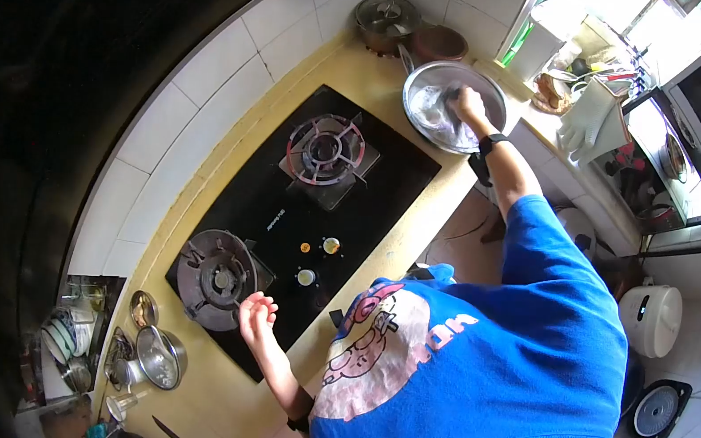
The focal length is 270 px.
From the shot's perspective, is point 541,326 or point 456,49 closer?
point 541,326

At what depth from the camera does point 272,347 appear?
376 mm

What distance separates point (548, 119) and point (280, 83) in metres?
0.92

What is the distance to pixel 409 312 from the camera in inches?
11.67

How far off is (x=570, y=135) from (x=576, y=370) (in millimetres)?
868

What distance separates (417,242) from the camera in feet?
2.10

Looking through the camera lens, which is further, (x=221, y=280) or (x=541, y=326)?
(x=221, y=280)

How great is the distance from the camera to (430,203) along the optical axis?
645 millimetres

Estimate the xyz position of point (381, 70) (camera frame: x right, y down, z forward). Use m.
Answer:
(0.089, -0.464, 0.761)

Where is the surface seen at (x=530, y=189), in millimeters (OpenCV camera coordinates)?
(250, -44, 320)

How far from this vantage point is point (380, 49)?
29.49 inches

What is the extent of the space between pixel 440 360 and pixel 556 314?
0.11m

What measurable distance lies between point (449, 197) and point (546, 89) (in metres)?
0.65

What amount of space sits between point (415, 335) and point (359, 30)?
35.04 inches

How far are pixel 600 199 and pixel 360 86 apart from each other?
957mm

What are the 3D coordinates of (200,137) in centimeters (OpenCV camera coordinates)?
(-39.6, -21.2, 61.7)

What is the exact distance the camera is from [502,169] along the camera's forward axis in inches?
14.47

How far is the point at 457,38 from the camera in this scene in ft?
2.03

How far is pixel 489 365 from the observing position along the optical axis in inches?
6.98

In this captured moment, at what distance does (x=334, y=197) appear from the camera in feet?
2.25
